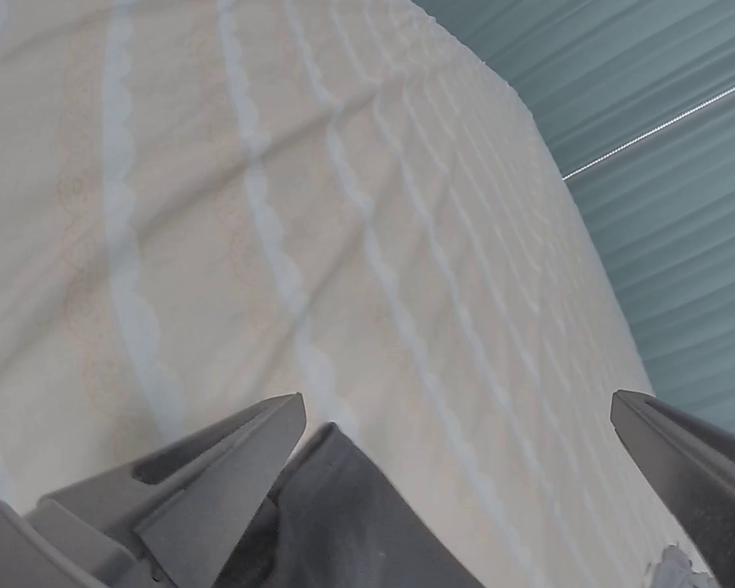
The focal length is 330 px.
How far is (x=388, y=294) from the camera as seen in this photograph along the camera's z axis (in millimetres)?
230

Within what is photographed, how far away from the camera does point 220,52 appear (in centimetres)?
18.2

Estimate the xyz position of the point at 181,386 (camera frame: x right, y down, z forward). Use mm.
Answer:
(-78, 39, 136)

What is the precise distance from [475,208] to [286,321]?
28.0cm

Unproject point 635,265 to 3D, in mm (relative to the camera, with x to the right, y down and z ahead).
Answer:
(1180, -89, 1182)

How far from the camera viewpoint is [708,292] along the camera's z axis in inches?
38.78

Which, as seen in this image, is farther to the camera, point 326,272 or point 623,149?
point 623,149

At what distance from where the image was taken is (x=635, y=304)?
1225 millimetres

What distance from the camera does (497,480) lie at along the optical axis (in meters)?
0.238

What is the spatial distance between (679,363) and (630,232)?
70.2 centimetres

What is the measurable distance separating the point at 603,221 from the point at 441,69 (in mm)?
1205

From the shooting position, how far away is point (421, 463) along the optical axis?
201mm

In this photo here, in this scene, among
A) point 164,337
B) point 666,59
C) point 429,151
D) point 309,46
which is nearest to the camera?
point 164,337

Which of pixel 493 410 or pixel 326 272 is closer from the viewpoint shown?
pixel 326 272

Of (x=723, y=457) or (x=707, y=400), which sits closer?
(x=723, y=457)

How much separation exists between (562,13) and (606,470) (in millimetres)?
1767

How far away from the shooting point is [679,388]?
3.851 feet

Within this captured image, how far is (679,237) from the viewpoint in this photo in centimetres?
101.7

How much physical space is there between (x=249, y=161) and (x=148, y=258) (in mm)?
78

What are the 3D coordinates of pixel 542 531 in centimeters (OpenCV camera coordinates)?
(14.2, 22.4, 24.9)

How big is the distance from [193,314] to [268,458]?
8.2 cm

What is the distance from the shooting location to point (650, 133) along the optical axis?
97.1 cm

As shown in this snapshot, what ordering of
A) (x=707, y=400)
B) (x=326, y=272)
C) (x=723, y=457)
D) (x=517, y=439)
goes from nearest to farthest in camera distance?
(x=723, y=457) → (x=326, y=272) → (x=517, y=439) → (x=707, y=400)
